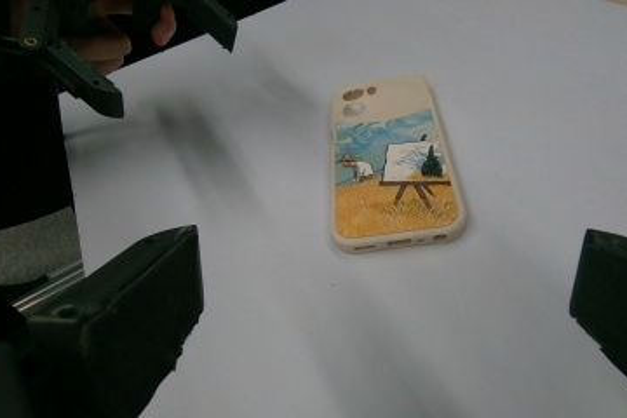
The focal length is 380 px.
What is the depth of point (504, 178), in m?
0.24
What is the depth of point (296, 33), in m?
0.43
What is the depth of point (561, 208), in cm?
21.6
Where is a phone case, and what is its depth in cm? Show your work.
Pixel: (396, 195)
Edges: (333, 170), (449, 155)
Span in the image = √((449 - 333)² + (170 - 155)²) = 117 px
Actual span ≈ 7.7 cm
Depth = focal length × actual span / span in the image = 380 × 7.7 / 117 = 25.0 cm
